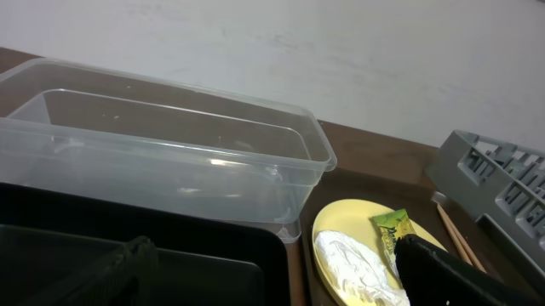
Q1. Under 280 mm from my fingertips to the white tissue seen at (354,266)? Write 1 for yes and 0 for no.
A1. 1

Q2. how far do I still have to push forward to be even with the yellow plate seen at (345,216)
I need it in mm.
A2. 223

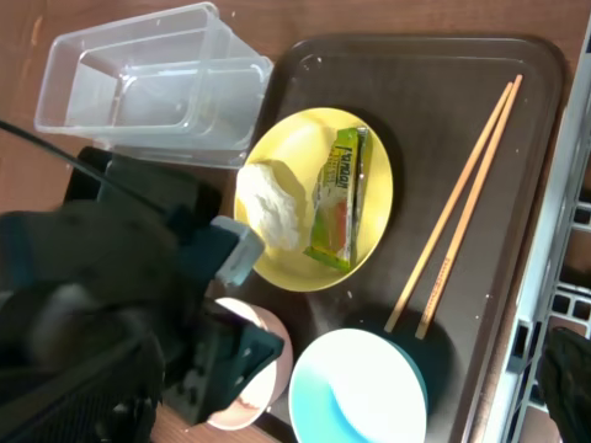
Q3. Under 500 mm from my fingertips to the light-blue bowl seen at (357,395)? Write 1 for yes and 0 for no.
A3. 1

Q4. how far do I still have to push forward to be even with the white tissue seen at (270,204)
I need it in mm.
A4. 307

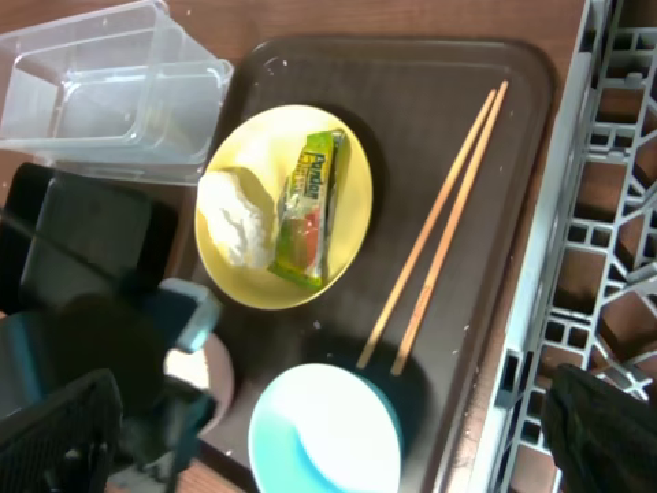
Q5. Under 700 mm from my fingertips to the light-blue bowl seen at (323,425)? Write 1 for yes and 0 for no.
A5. 1

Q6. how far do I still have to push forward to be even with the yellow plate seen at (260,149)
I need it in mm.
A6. 359

